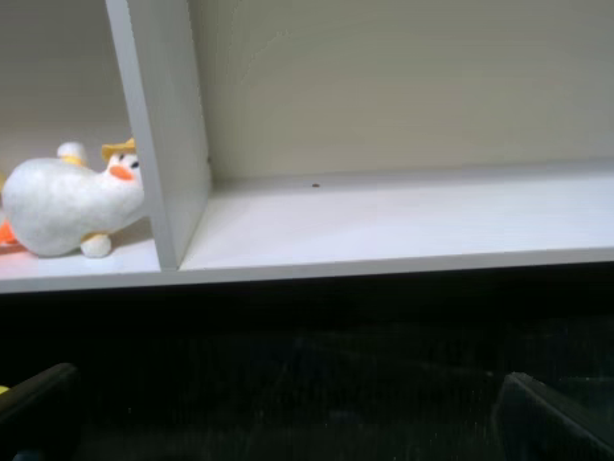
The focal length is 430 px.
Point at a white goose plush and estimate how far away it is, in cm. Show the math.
Location: (69, 204)
Edges: (40, 159), (45, 256)
Size in pixels = √((45 − 40)² + (256 − 159)²) = 97 px
Real size ≈ 7.4 cm
Distance from the camera = focal length × real size / size in pixels = 430 × 7.4 / 97 = 32.8 cm
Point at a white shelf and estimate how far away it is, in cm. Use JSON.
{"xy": [465, 213], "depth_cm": 36.6}
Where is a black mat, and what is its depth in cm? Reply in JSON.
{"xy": [398, 350], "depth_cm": 35.3}
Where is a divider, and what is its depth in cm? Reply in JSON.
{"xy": [158, 133], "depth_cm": 28.6}
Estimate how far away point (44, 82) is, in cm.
39.7
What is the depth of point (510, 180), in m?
0.423
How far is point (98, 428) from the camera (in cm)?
30.5
